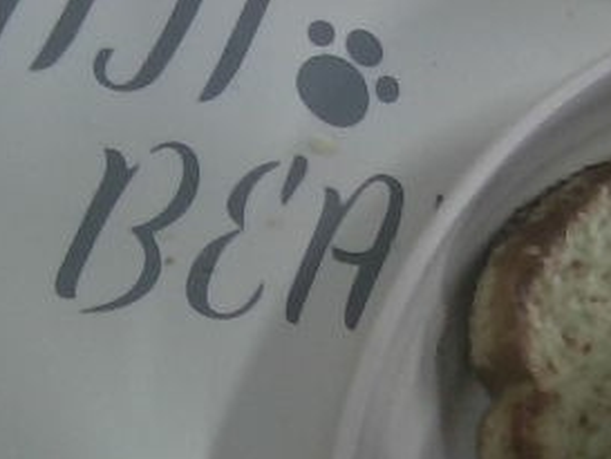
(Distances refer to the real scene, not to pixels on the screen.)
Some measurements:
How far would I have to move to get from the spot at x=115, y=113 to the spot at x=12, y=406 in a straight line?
5.2 centimetres.
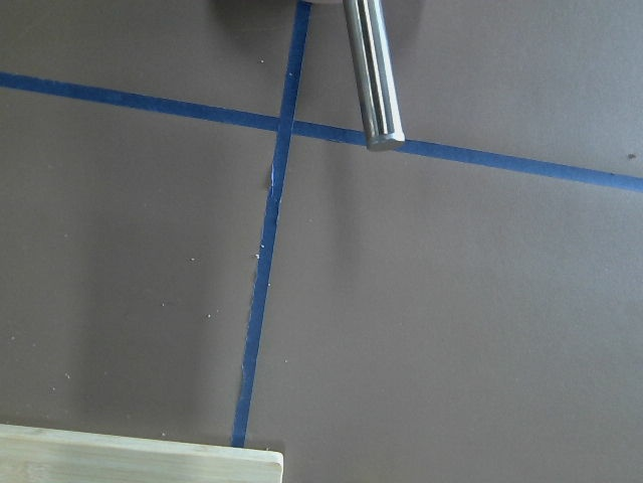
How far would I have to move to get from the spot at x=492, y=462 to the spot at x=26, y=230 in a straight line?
38.6 centimetres.
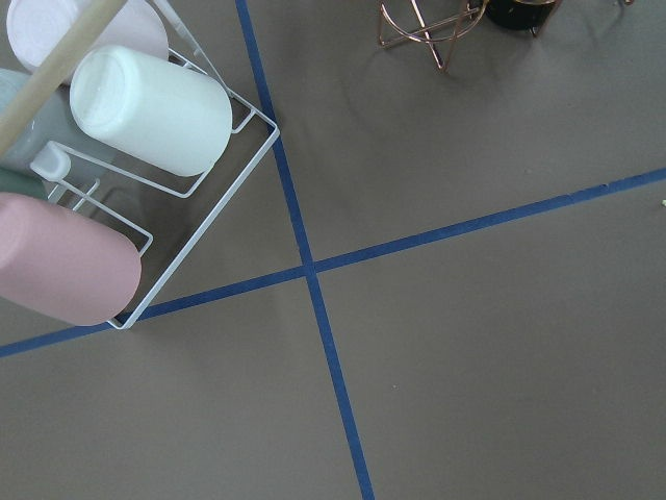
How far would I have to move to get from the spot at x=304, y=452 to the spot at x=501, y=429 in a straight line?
16.5 centimetres.
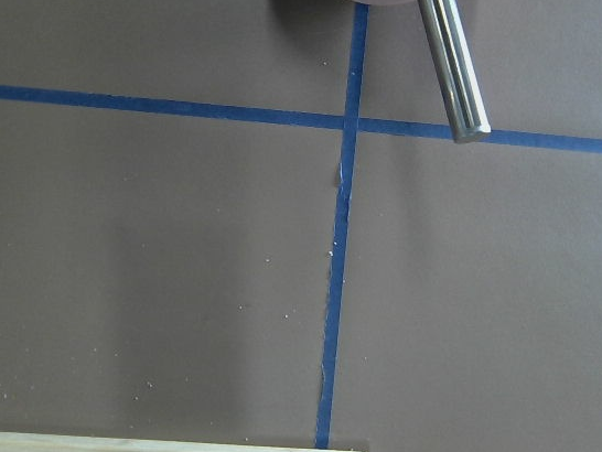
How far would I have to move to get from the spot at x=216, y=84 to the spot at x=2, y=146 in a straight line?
15.9 centimetres.
